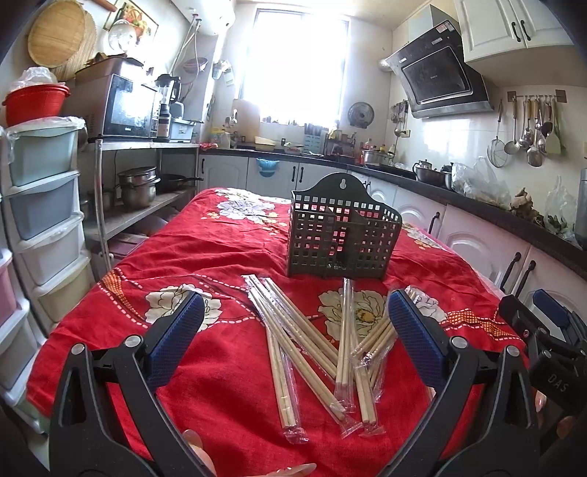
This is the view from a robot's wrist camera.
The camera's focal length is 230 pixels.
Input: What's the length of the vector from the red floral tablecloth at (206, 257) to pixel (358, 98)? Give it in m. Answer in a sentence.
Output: A straight line from the red floral tablecloth at (206, 257) to pixel (358, 98) would be 2.444 meters long.
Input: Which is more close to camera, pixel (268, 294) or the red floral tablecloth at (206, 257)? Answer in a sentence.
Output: Looking at pixel (268, 294) and the red floral tablecloth at (206, 257), what sits nearer the lens is pixel (268, 294).
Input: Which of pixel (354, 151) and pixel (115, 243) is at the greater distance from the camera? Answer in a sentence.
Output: Between pixel (354, 151) and pixel (115, 243), the greater distance from the camera belongs to pixel (354, 151).
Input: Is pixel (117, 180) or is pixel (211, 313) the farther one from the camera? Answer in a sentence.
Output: As for pixel (117, 180) and pixel (211, 313), the farther away is pixel (117, 180).
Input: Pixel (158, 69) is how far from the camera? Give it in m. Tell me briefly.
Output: The camera is separated from pixel (158, 69) by 1.179 meters.
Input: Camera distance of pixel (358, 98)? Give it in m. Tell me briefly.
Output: The distance between the lens and pixel (358, 98) is 2.071 meters.
